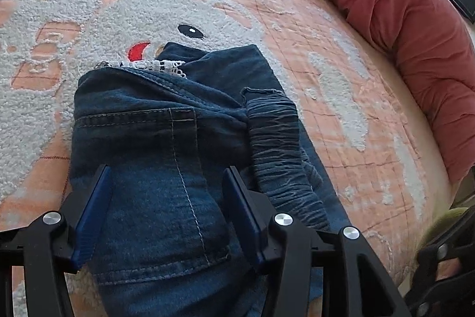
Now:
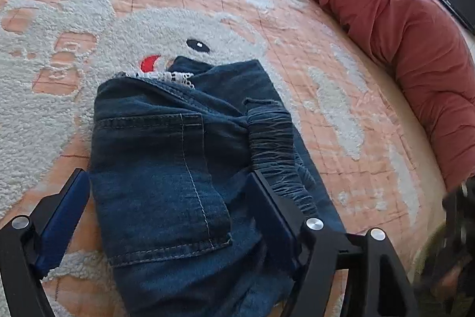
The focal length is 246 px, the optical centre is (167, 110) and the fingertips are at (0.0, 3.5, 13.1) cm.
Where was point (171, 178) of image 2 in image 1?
[160, 184]
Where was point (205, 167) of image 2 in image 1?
[199, 169]
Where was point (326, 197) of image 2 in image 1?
[332, 194]
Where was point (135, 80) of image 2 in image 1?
[119, 70]
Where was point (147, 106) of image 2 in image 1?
[131, 100]
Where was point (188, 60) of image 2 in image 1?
[180, 47]
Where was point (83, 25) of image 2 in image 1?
[67, 14]
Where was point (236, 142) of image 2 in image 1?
[235, 139]
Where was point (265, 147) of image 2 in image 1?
[268, 144]
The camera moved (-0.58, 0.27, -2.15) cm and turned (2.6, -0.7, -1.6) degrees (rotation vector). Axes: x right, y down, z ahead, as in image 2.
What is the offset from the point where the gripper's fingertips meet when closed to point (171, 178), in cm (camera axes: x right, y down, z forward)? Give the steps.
Same point in image 1: (160, 184)
Lens distortion: small
Corrected for the turn = (160, 184) rotated by (-2.6, 0.7, 1.6) degrees = (161, 196)
Disparity in y = 196 − 178 = 18 px
Pixels from centre = 196 − 110 = 86 px
Depth = (focal length × move down − pixels from centre × move ahead) ÷ disparity = (246 × 0.27 − 86 × (-2.15)) ÷ 18 = (66.42 − (-184.9)) ÷ 18 = 251.32 ÷ 18 = 14.0 cm
Right of the camera = (x − centre x) × depth ÷ focal length = (171 − 167) × 14.0 ÷ 246 = 0.2 cm
Down from the camera = (y − centre y) × depth ÷ focal length = (178 − 110) × 14.0 ÷ 246 = 3.9 cm
Offset = (right, down, depth) − fingertips = (0.2, 3.9, 14.0) − (0.0, 3.5, 13.1) = (0.2, 0.4, 0.9) cm
Between the fingers? maybe
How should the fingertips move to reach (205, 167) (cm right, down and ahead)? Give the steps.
Same point in image 1: (199, 169)
Lens distortion: small
Corrected for the turn = (199, 169) rotated by (-2.6, 0.7, 1.6) degrees = (201, 182)
Disparity in y = 182 − 167 = 15 px
Pixels from centre = 182 − 110 = 72 px
Depth = (focal length × move down − pixels from centre × move ahead) ÷ disparity = (246 × 0.27 − 72 × (-2.15)) ÷ 15 = (66.42 − (-154.8)) ÷ 15 = 221.22 ÷ 15 = 14.7 cm
Right of the camera ≈ 2.4 cm
Down from the camera ≈ 3.5 cm
Offset = (right, down, depth) − fingertips = (2.4, 3.5, 14.7) − (0.0, 3.5, 13.1) = (2.4, 0.0, 1.6) cm
Between the fingers? no
